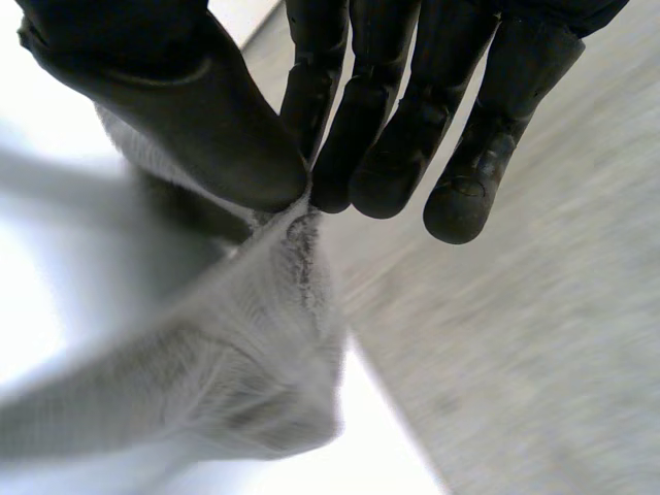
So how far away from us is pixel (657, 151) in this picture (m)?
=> ~0.473 meters
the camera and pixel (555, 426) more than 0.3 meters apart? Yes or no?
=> yes
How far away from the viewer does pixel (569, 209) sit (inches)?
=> ~20.1 inches
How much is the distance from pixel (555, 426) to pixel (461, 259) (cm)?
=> ~23.3 centimeters
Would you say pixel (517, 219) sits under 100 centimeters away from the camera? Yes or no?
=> yes
